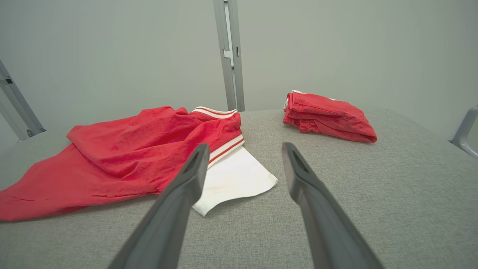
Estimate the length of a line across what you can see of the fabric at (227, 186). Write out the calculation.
Actual span: about 11.7 cm
Edge pixels: (195, 210), (260, 163)
Span in the image = sqrt((260 - 195)^2 + (210 - 163)^2) = 80 px
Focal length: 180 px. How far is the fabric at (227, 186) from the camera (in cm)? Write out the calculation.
Depth = focal length * actual span / span in the image = 180 * 11.7 / 80 = 26.3 cm
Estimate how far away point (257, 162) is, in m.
0.294
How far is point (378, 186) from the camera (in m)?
0.244
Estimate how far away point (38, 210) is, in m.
0.239
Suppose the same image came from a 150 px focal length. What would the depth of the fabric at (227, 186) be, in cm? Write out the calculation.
Depth = focal length * actual span / span in the image = 150 * 11.7 / 80 = 21.9 cm
